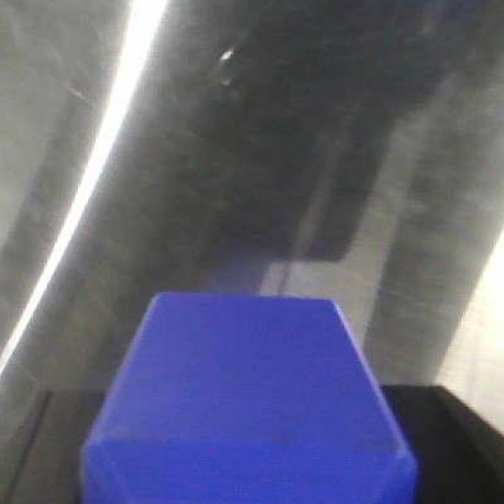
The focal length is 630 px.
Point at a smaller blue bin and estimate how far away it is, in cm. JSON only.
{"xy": [248, 459], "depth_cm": 7.0}
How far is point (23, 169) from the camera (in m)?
0.217
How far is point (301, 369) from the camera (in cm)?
9.1
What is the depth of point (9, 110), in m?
0.217
